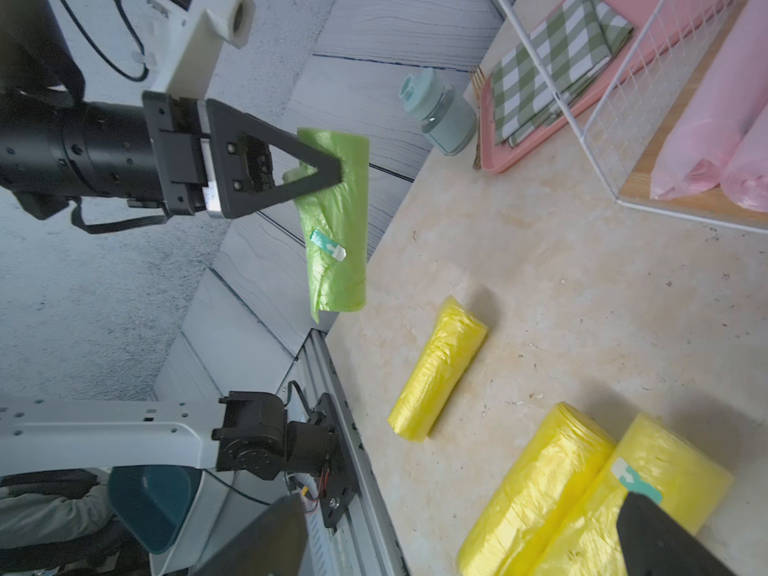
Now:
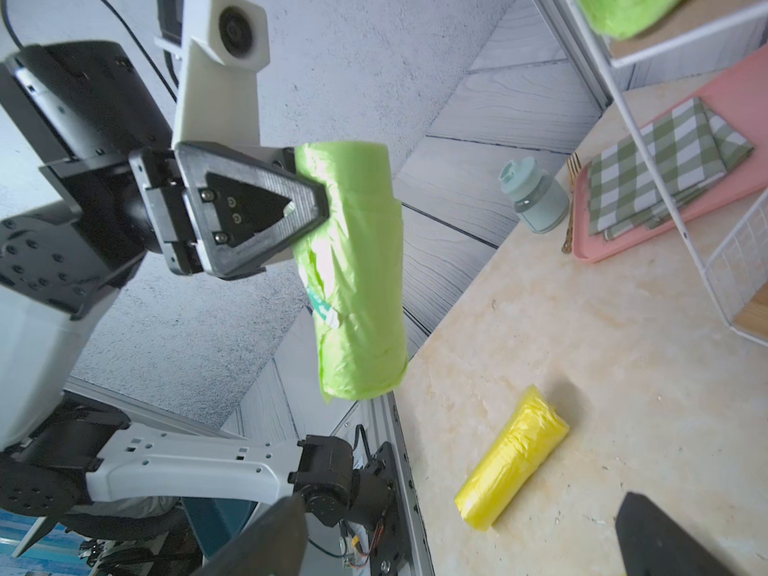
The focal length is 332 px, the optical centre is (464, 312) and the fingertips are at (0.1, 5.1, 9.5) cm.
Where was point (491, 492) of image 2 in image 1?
[420, 403]
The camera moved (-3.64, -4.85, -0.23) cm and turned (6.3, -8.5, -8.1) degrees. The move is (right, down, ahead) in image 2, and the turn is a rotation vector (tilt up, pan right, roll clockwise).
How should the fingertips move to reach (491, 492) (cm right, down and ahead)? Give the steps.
Same point in image 1: (420, 403)
Lens distortion: small, but non-square pixels can throw off triangulation
Estimated depth ≈ 33.2 cm
Right of the camera ≈ 2.7 cm
Down from the camera ≈ 16.7 cm
Offset = (right, down, depth) − fingertips = (2.7, 16.7, 33.2) − (0.1, 5.1, 9.5) = (2.6, 11.6, 23.7) cm
Would closing now pinch that exact spot? no
